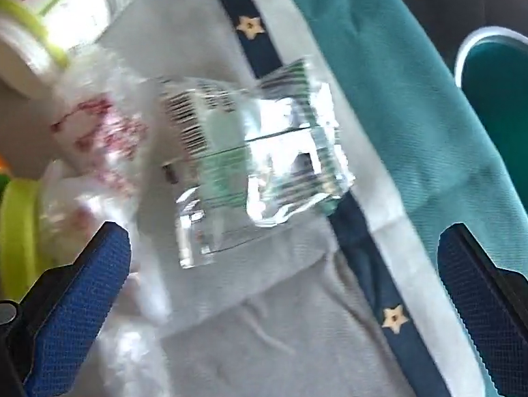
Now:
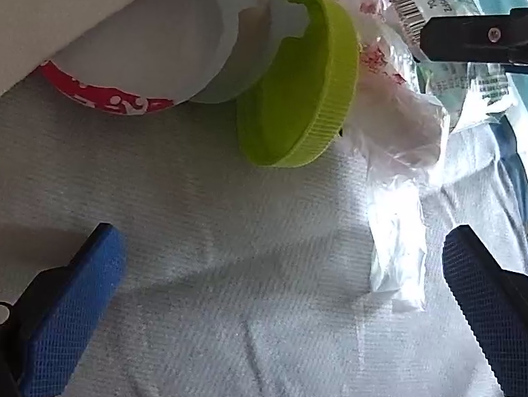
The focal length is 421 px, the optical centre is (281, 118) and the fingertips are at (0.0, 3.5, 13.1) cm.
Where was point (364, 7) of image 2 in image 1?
[92, 166]
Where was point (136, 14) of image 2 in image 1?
out of view
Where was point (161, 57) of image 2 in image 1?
out of view
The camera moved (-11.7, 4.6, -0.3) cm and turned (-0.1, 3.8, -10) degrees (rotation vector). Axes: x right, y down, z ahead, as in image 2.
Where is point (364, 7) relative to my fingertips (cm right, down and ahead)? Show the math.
Match in image 1: (92, 166)
Lens distortion: too large to triangulate
Depth: about 14.1 cm
Right of the camera = (x - centre x) * depth / focal length = (364 - 281) * 14.1 / 421 = 2.8 cm
Down from the camera = (y - centre y) * depth / focal length = (7 - 118) * 14.1 / 421 = -3.7 cm
From the fingertips = (right, down, depth) - fingertips = (2.8, -3.7, 14.1) - (0.0, 3.5, 13.1) = (2.8, -7.2, 1.0) cm
Would closing now pinch that exact spot? no
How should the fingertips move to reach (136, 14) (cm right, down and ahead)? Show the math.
Match in image 1: out of view, so can't triangulate
Depth: about 11.8 cm
Right of the camera: about -4.3 cm
Down from the camera: about -3.1 cm
From the fingertips = (right, down, depth) - fingertips = (-4.3, -3.1, 11.8) - (0.0, 3.5, 13.1) = (-4.3, -6.6, -1.3) cm
Would closing now pinch that exact spot? no
